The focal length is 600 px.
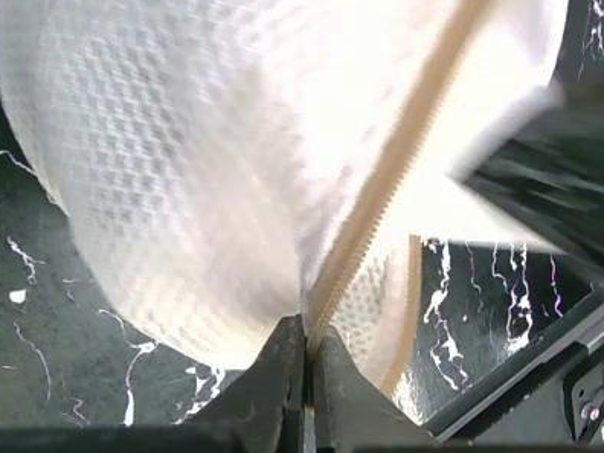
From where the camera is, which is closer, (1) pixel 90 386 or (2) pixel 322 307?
(2) pixel 322 307

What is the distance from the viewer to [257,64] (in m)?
0.128

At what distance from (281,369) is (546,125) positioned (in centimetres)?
6.7

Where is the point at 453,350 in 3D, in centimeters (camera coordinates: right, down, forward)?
(9.4, 7.7, 36.3)

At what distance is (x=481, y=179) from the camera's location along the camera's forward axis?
12.3 centimetres

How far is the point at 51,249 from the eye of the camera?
230 millimetres

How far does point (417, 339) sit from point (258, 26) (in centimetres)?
25.3

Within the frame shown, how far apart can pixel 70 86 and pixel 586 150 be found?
0.368 feet

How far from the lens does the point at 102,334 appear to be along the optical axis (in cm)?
24.9

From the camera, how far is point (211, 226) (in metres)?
0.135

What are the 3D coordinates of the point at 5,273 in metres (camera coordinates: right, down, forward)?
(-0.111, 0.018, 0.224)

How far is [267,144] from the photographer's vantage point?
5.15 inches

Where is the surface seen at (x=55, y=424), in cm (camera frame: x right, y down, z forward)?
(-10.3, 8.3, 24.8)

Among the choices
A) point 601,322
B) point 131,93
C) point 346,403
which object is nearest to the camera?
point 346,403

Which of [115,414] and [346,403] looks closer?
[346,403]

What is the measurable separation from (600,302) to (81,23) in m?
0.416

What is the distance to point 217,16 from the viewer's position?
0.128 m

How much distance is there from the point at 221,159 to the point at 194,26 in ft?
0.093

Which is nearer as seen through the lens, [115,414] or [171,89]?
[171,89]

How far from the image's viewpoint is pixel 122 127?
13.7 cm

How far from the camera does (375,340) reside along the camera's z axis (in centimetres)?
20.0

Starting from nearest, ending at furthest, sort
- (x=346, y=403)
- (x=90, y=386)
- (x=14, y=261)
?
(x=346, y=403) < (x=14, y=261) < (x=90, y=386)

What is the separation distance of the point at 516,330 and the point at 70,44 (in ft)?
1.104
